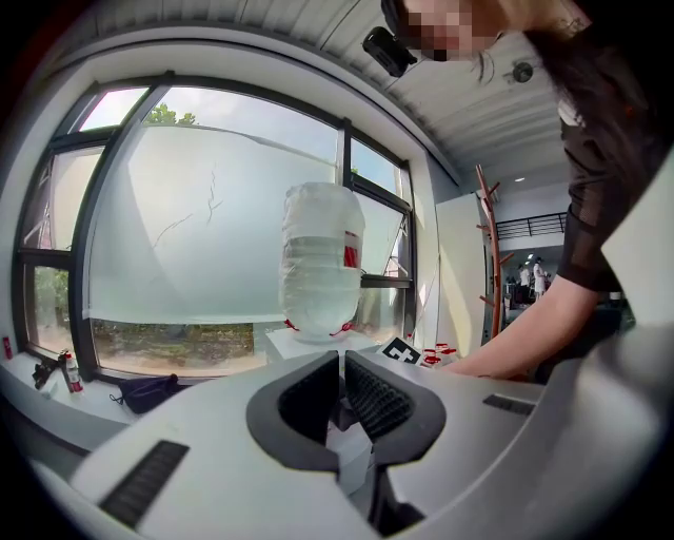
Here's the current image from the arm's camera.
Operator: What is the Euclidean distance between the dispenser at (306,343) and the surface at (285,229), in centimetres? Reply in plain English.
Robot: Straight-line distance, the dispenser at (306,343) to the surface at (285,229): 33.1 cm.
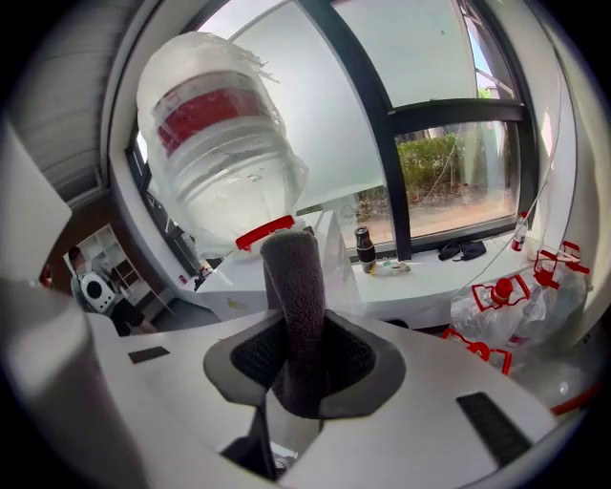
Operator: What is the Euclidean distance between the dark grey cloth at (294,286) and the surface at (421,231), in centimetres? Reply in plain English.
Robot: Straight-line distance, the dark grey cloth at (294,286) to the surface at (421,231): 95.4 cm.
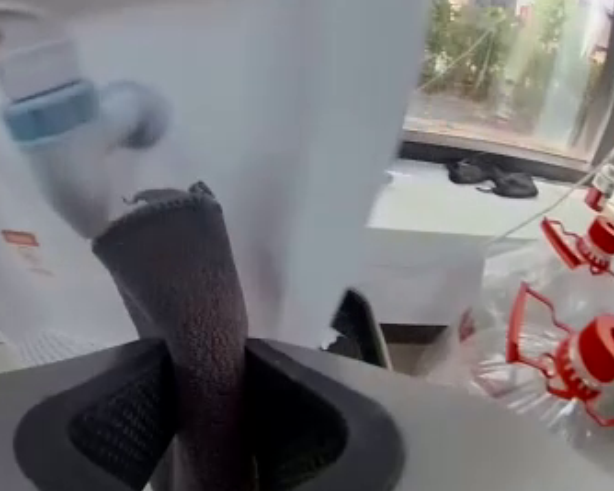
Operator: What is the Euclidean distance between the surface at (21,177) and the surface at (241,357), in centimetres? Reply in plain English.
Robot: Straight-line distance, the surface at (21,177) to the surface at (241,357): 14.8 cm.
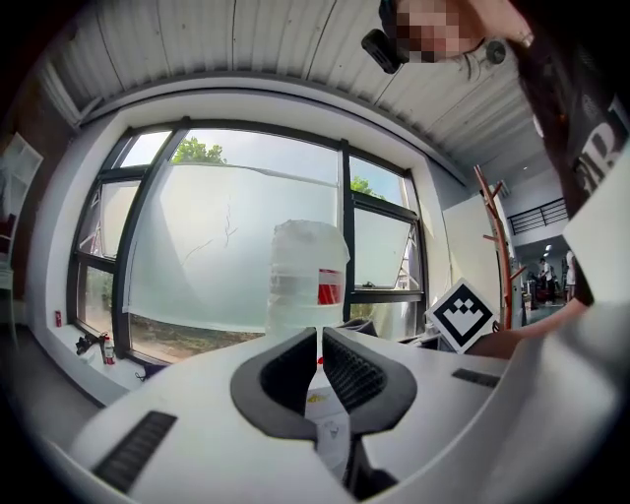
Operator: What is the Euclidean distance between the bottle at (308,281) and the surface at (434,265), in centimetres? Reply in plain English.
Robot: Straight-line distance, the bottle at (308,281) to the surface at (434,265): 143.2 cm.
